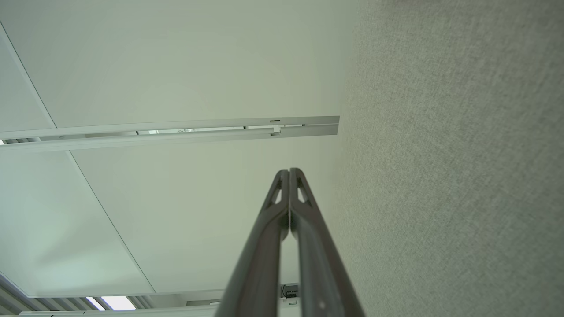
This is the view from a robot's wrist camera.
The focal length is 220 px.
Query: How far from the camera would you say pixel (478, 30) is (inches)?
Result: 4.9 inches
Query: So how far away from us is pixel (487, 106) in this picture (inches)?
Result: 4.8 inches
Query: What distance is pixel (205, 191) from the camera at (inches)?
Result: 34.7 inches
